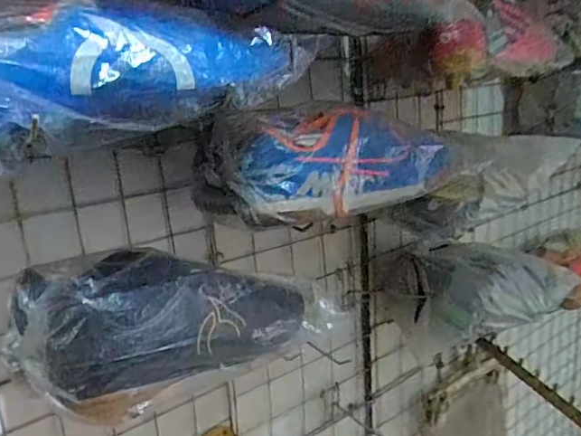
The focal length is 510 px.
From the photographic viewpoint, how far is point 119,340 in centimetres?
36.4

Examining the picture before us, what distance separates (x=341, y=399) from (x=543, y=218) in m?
0.63

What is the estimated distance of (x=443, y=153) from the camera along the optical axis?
20.36 inches

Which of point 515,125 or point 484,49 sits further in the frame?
point 515,125

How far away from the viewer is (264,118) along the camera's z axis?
460mm

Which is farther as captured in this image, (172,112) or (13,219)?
(13,219)

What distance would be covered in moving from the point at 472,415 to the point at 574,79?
64.8 cm

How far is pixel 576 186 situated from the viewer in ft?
3.83

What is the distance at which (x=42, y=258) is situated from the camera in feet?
1.60

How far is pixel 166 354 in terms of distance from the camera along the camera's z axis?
0.38 meters

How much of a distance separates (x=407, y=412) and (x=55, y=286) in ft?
2.31

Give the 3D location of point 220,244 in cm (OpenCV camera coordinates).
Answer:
(-8.3, 3.2, 61.2)

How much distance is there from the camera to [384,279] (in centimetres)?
77.0

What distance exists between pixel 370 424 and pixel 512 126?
575 mm

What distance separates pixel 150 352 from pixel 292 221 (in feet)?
0.50

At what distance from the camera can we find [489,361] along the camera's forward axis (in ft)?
3.19

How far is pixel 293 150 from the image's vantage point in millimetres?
437

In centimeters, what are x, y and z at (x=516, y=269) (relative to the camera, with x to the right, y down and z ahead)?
(32.8, 7.4, 75.2)

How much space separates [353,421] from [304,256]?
0.29m

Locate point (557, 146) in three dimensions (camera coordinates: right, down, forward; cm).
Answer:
(34.1, -9.2, 66.3)

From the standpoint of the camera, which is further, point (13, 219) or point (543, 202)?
point (543, 202)

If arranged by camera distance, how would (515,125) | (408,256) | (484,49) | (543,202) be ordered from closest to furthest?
(484,49) → (408,256) → (515,125) → (543,202)

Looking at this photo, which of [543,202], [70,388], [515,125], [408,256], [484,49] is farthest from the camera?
[543,202]
